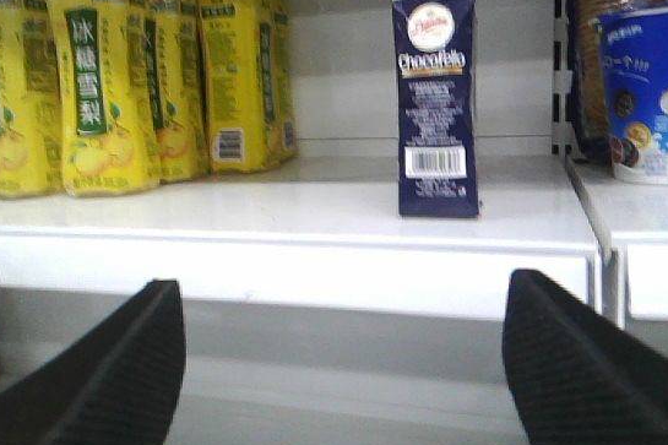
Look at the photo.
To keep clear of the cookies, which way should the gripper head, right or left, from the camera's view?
Left
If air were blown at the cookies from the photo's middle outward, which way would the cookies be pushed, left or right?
Right
